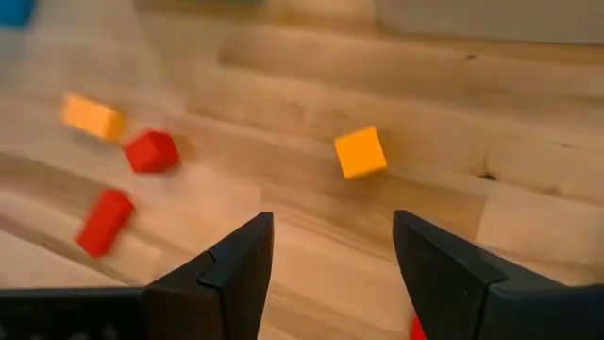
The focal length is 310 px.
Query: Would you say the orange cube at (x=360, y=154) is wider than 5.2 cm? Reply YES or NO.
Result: NO.
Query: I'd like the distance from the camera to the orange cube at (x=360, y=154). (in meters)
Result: 0.215 m.
